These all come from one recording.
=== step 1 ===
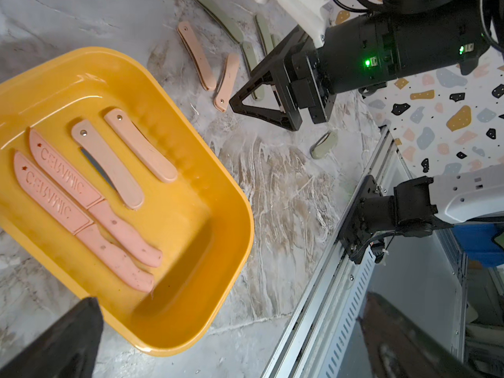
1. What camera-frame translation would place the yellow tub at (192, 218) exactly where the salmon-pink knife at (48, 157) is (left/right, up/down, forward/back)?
11.8 centimetres left / 6.9 centimetres up / 7.9 centimetres back
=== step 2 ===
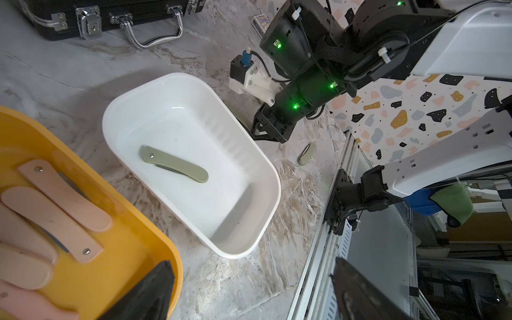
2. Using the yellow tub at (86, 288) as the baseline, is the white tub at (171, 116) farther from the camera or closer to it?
farther
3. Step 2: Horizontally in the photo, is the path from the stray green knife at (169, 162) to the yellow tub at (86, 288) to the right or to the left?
left
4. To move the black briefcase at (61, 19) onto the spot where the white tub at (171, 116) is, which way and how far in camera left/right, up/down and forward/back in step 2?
9.5 centimetres right / 8.8 centimetres down / 7.8 centimetres forward
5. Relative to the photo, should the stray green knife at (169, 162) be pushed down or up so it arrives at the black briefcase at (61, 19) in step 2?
up
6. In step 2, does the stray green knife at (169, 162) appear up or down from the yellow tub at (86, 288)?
up
